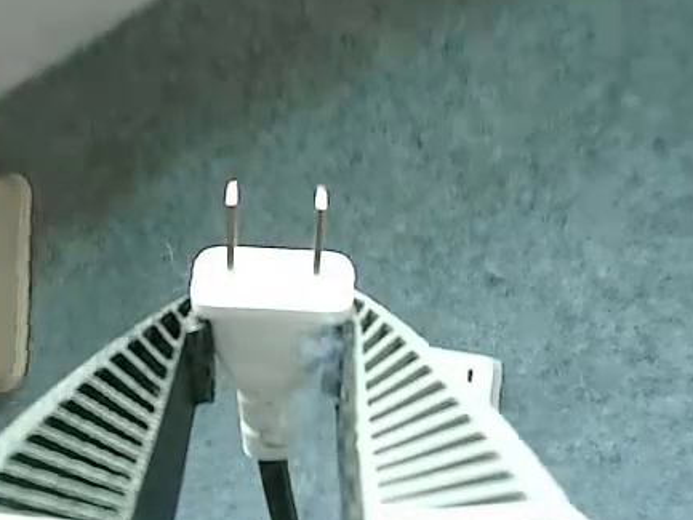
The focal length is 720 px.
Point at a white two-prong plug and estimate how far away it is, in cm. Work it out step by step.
Pixel: (268, 298)
Opposite edges: (191, 281), (315, 334)
Apparent size = sqrt((315 - 191)^2 + (334 - 281)^2) = 135 px
Physical size: about 2.3 cm
Depth = focal length * physical size / apparent size = 720 * 2.3 / 135 = 12.3 cm
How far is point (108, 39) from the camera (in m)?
0.477
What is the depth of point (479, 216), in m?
0.332
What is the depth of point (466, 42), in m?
0.352
